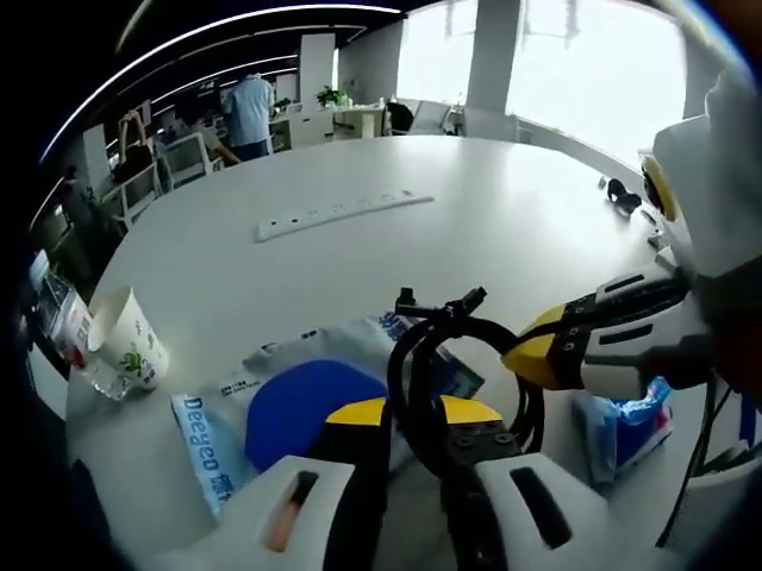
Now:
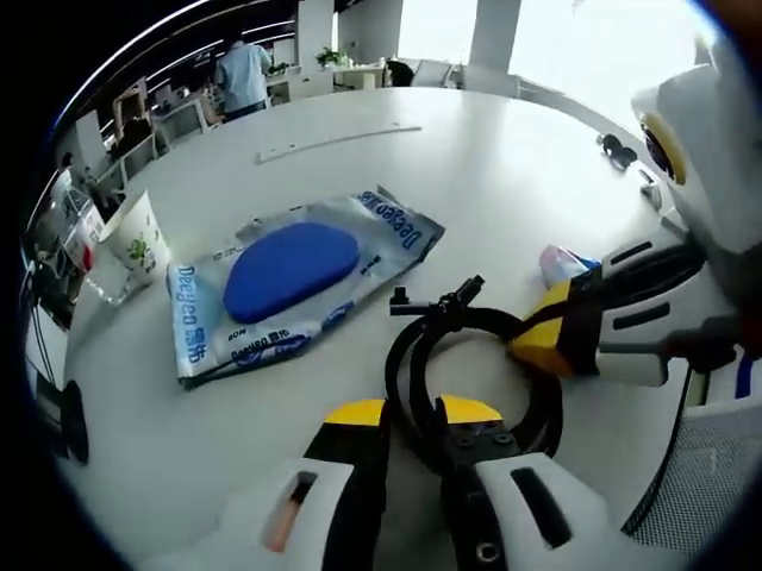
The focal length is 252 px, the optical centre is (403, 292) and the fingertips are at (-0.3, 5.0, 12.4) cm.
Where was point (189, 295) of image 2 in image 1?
[203, 435]
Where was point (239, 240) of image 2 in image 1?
[249, 372]
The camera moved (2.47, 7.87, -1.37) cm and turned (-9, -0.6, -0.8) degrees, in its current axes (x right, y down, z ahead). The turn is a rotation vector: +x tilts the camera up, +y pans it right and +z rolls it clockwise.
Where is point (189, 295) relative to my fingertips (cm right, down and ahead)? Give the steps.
Same point in image 1: (203, 435)
Lens distortion: too large to triangulate
Depth ≈ 14.4 cm
Right of the camera ≈ -16.8 cm
Down from the camera ≈ 0.2 cm
From the fingertips = (right, down, depth) - fingertips = (-16.8, 0.2, 14.4) - (-0.3, 5.0, 12.4) = (-16.5, -4.8, 2.0) cm
Would the fingertips close on that exact spot? no
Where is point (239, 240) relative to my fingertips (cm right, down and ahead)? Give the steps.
Same point in image 1: (249, 372)
Lens distortion: too large to triangulate
Depth ≈ 18.4 cm
Right of the camera ≈ -14.4 cm
Down from the camera ≈ -4.6 cm
From the fingertips = (right, down, depth) - fingertips = (-14.4, -4.6, 18.4) - (-0.3, 5.0, 12.4) = (-14.1, -9.6, 6.0) cm
Would the fingertips close on that exact spot? no
